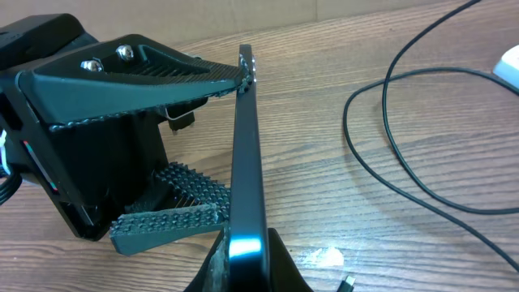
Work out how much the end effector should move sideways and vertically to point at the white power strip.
31.0 centimeters to the right, then 2.4 centimeters up

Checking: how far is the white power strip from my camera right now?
32.5 centimeters

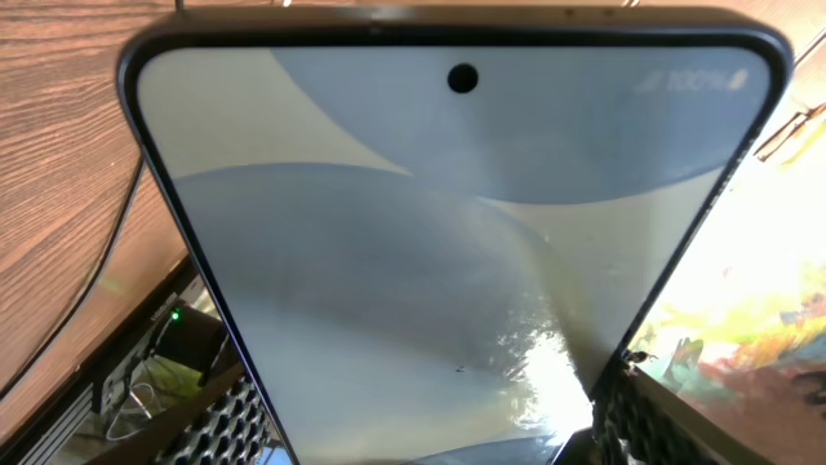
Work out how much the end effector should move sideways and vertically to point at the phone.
0.5 centimeters to the right, then 5.3 centimeters up

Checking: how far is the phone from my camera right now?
6.2 centimeters

